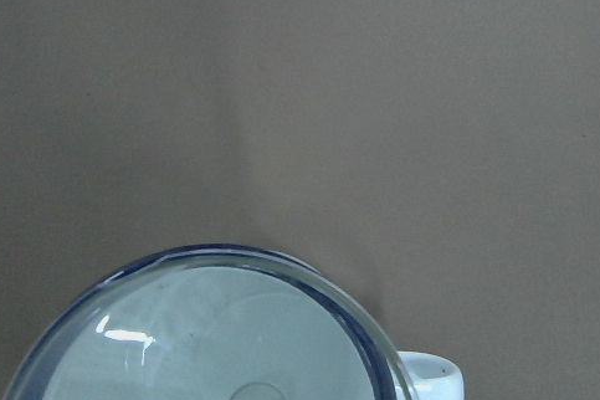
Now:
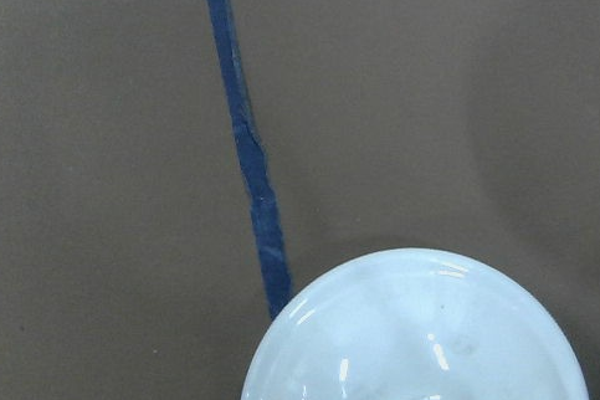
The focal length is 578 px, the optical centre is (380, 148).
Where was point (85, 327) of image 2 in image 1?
out of view
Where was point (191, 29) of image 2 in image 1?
out of view
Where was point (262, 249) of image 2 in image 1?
out of view
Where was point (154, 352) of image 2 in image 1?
out of view
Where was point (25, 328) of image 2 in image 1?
out of view
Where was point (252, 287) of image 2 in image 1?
out of view
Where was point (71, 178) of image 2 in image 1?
out of view
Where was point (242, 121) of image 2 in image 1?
out of view
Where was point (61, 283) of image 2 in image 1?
out of view
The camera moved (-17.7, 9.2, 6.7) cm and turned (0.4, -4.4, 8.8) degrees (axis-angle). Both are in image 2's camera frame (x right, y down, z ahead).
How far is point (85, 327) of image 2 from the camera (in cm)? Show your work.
In image 1: out of view, so can't triangulate
Estimated depth ≈ 19.5 cm
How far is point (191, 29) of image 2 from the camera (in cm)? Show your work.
In image 1: out of view, so can't triangulate
Estimated depth ≈ 20.8 cm
